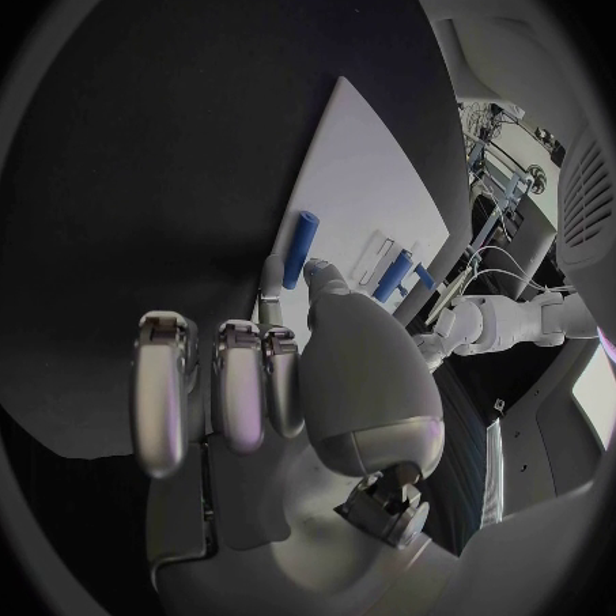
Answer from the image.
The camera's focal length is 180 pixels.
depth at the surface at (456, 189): 23 cm
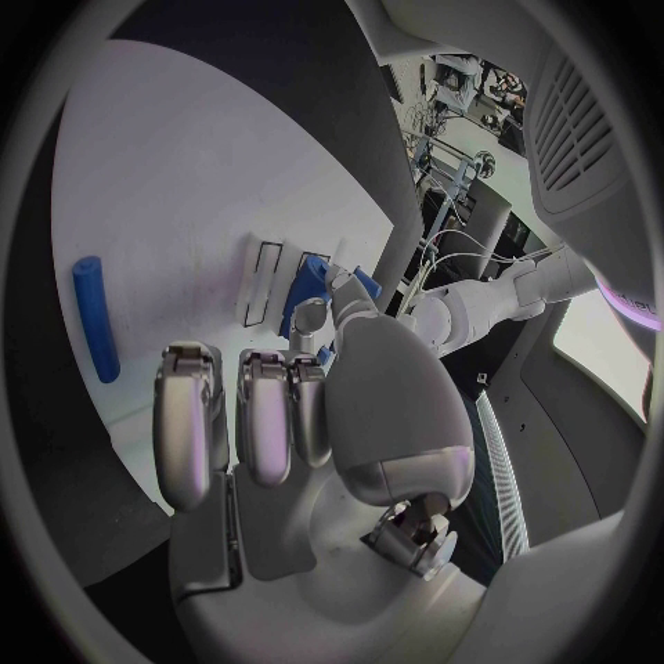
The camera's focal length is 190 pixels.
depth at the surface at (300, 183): 12 cm
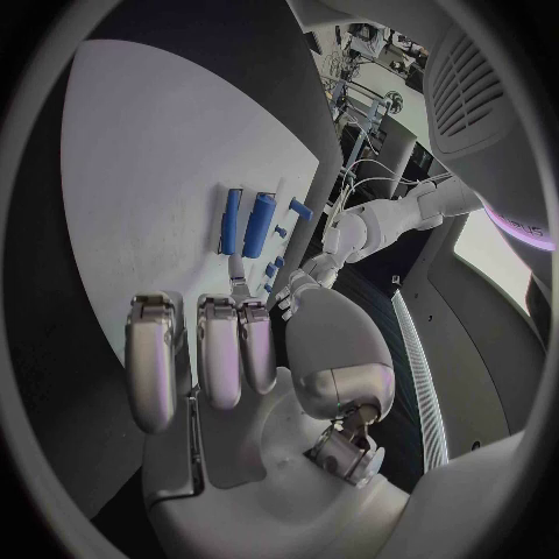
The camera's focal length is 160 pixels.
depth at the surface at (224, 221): 14 cm
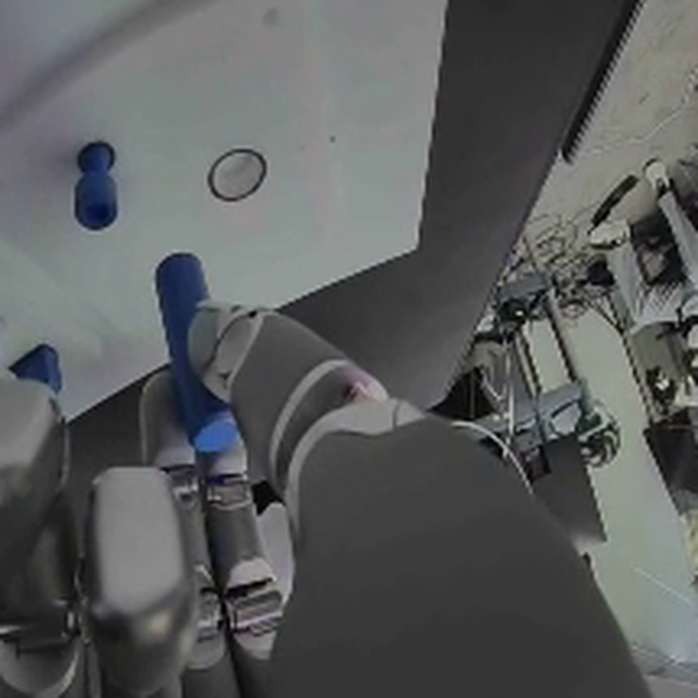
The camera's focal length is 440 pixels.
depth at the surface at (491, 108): 20 cm
